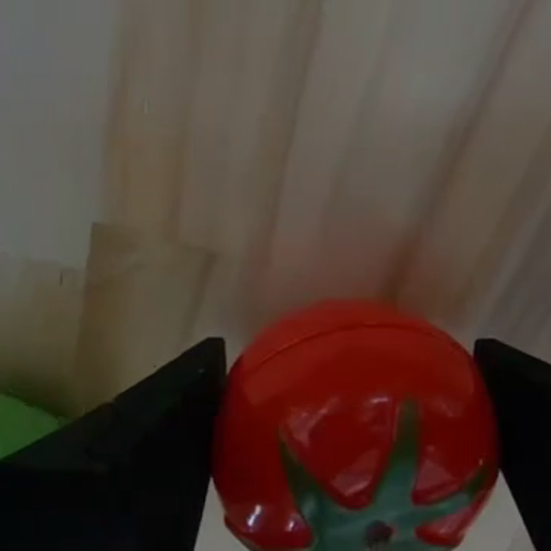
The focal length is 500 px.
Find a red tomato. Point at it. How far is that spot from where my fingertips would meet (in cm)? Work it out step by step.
Where the fingertips would meet: at (351, 366), depth ≈ 11.0 cm
Red tomato: at (357, 424), depth ≈ 7.8 cm
Forward = object depth - fingertip depth = 7.8 - 11.0 = -3.2 cm
Right of the fingertips ≈ -0.2 cm
Down from the fingertips ≈ 0.4 cm
Distance = √(forward² + right² + down²) = √((-3.2)² + (-0.2)² + 0.4²) = 3.2 cm
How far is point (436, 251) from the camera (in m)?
0.11
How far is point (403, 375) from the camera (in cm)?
8.1
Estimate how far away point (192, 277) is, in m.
0.11
